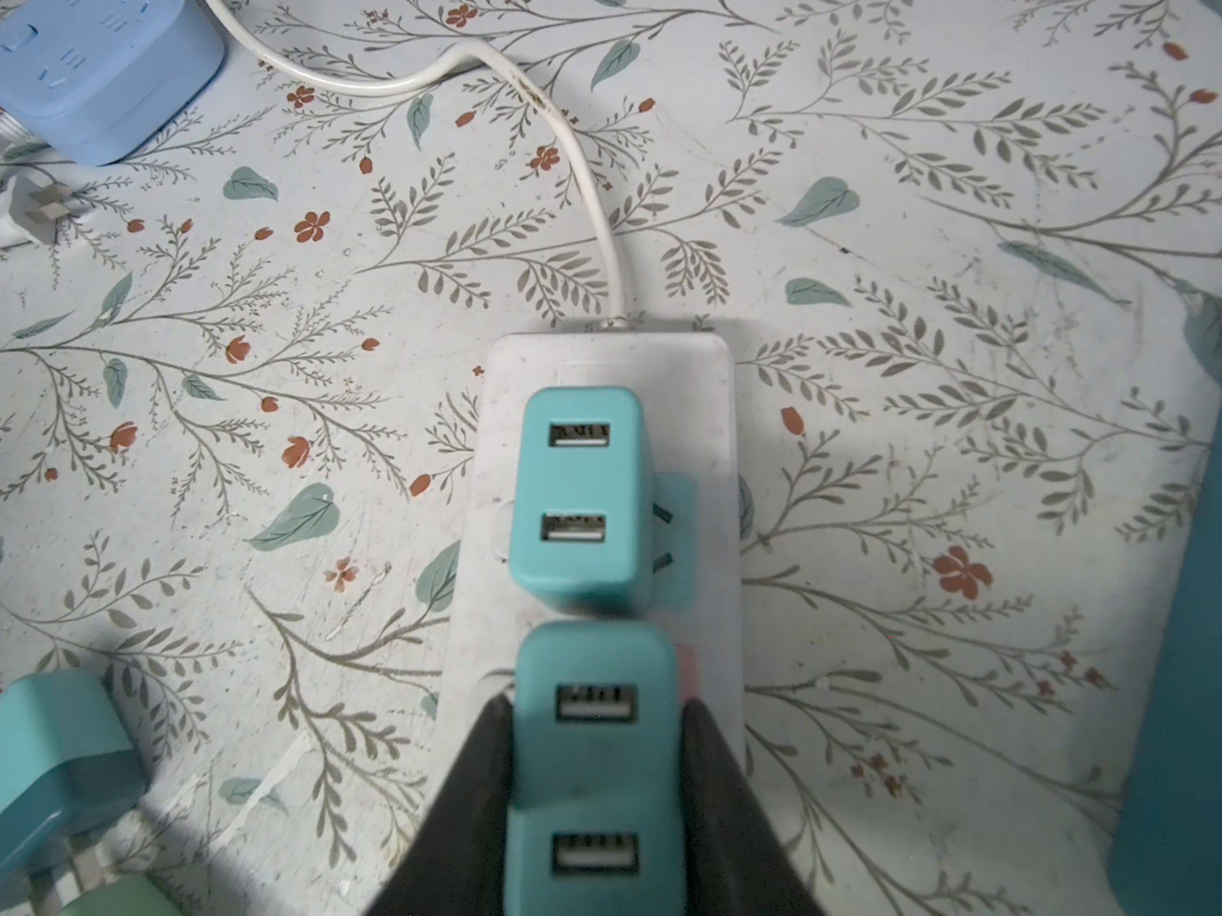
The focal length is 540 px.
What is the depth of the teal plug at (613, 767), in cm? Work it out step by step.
Real span: about 2.4 cm
Edges: (513, 767), (679, 767)
Apparent span = 679 - 513 = 166 px
Distance = focal length * real span / apparent span = 540 * 2.4 / 166 = 7.8 cm
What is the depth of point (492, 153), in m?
0.244
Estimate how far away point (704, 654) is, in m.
0.136
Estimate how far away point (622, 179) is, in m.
0.230
